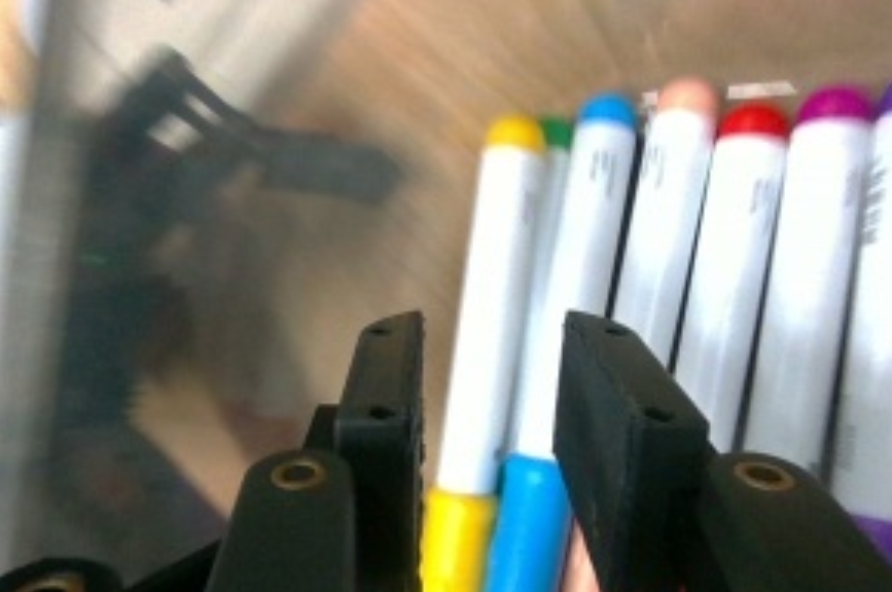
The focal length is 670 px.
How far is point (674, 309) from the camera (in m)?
0.151
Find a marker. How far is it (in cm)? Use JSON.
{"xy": [495, 282], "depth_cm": 15.6}
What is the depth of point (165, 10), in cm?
26.7
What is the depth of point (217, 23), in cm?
25.4
